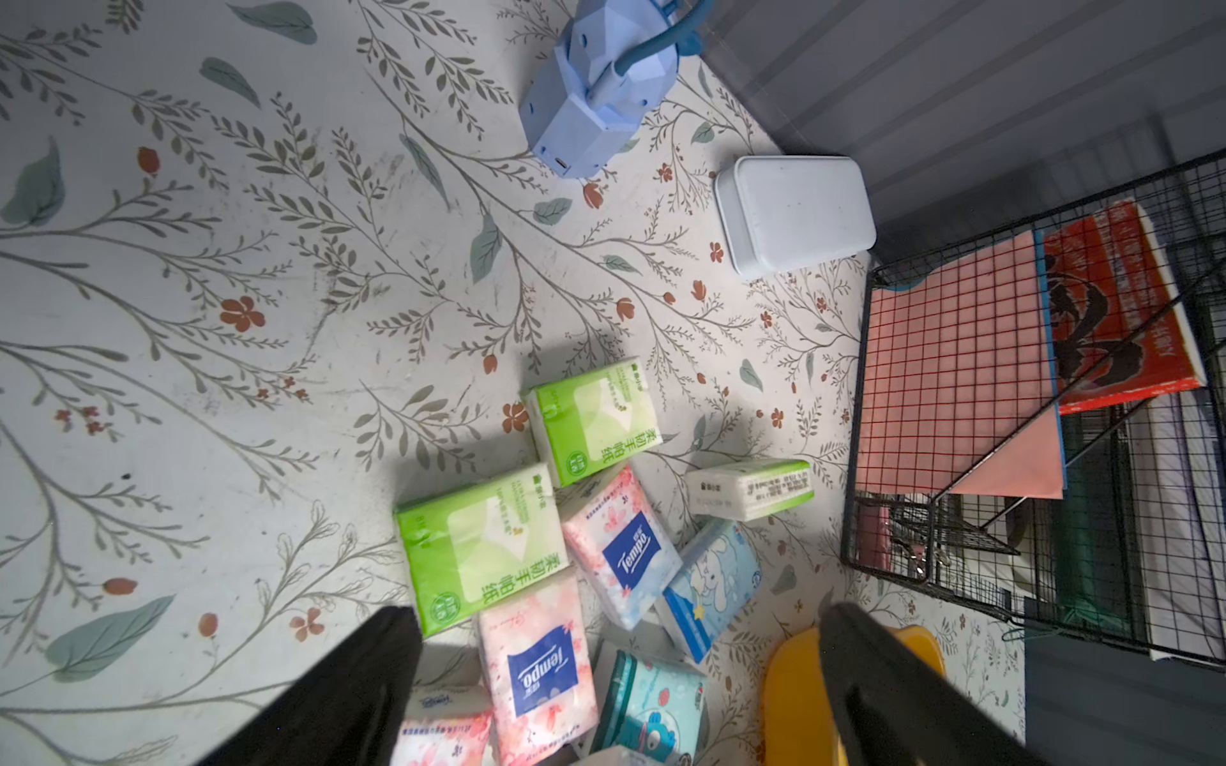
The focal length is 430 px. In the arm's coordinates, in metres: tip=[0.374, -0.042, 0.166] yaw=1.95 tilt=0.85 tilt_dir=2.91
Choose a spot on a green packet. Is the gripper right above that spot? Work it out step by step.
Green packet: pixel (483, 535)
Where the gripper would land: (467, 548)
Gap right in the picture: about 0.006 m
Gap up in the picture: about 0.005 m
Picture right, in the arm's axes = (cos(yaw), sin(yaw)) = (cos(1.95), sin(1.95)) = (-0.370, 0.929)
Picture up, in the arm's axes = (-sin(yaw), cos(yaw)) = (-0.929, -0.370)
Move = gap right * picture right + gap up * picture up = 0.006 * (-0.370, 0.929) + 0.005 * (-0.929, -0.370) = (-0.007, 0.004) m
Target = tip + move = (0.374, -0.042) + (-0.007, 0.004) = (0.367, -0.038) m
Distance to move = sqrt((-0.007)^2 + 0.004^2) = 0.008 m
Lined up (within 0.02 m)? 0.008 < 0.02, so yes
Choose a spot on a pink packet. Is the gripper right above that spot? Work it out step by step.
Pink packet: pixel (534, 642)
Where the gripper would land: (467, 548)
Gap right in the picture: about 0.034 m
Gap up in the picture: about -0.044 m
Picture right, in the arm's axes = (cos(yaw), sin(yaw)) = (cos(1.95), sin(1.95)) = (-0.370, 0.929)
Picture up, in the arm's axes = (-sin(yaw), cos(yaw)) = (-0.929, -0.370)
Move = gap right * picture right + gap up * picture up = 0.034 * (-0.370, 0.929) + (-0.044) * (-0.929, -0.370) = (0.028, 0.048) m
Target = tip + move = (0.374, -0.042) + (0.028, 0.048) = (0.402, 0.006) m
Distance to move = sqrt(0.028^2 + 0.048^2) = 0.056 m
Lined up (within 0.02 m)? 0.056 >= 0.02, so no
